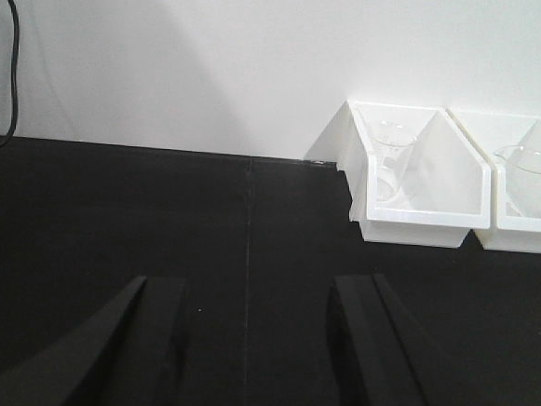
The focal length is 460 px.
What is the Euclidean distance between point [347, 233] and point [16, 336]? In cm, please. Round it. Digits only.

40

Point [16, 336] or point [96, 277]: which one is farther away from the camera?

point [96, 277]

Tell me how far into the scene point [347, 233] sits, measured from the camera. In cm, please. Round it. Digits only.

62

